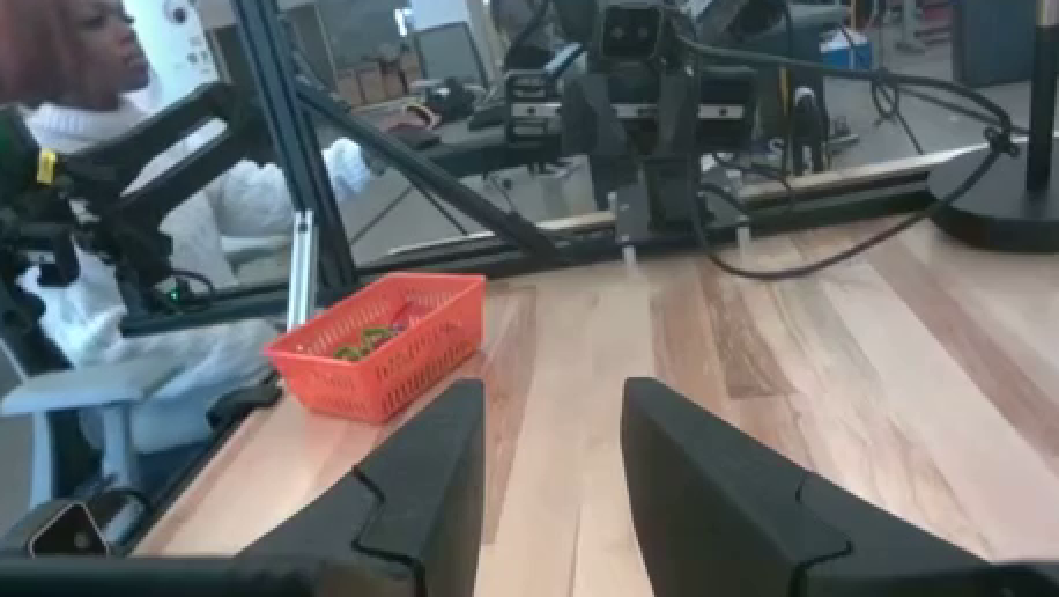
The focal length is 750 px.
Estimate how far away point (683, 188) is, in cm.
70.5
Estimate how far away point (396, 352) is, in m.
0.529
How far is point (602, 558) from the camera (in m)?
0.357
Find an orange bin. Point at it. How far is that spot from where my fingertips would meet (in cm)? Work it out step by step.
Where the fingertips would meet: at (556, 407), depth ≈ 10.9 cm
Orange bin: at (359, 389), depth ≈ 51.8 cm
Forward = object depth − fingertip depth = 51.8 − 10.9 = 40.9 cm
Right of the fingertips ≈ -9.6 cm
Down from the fingertips ≈ 5.8 cm
Straight-line distance = √(forward² + right² + down²) = √(40.9² + (-9.6)² + 5.8²) = 42.4 cm
